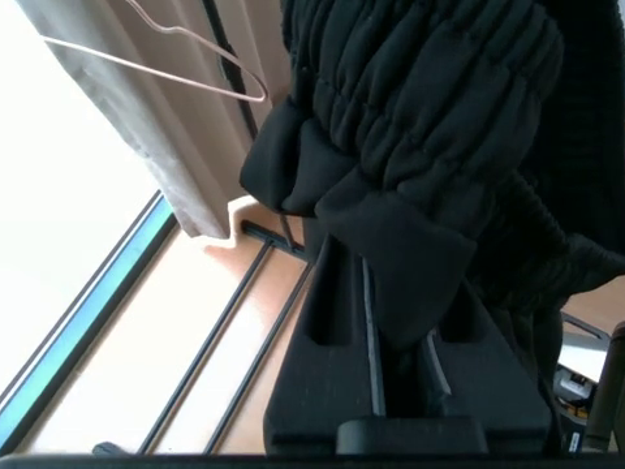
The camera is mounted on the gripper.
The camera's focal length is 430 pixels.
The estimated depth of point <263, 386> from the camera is 1.20 m.
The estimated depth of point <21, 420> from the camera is 1.15 m.
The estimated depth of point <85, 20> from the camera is 0.71 m.
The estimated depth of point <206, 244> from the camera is 1.39 m.
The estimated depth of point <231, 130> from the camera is 1.15 m.
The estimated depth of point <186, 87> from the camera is 0.97 m.
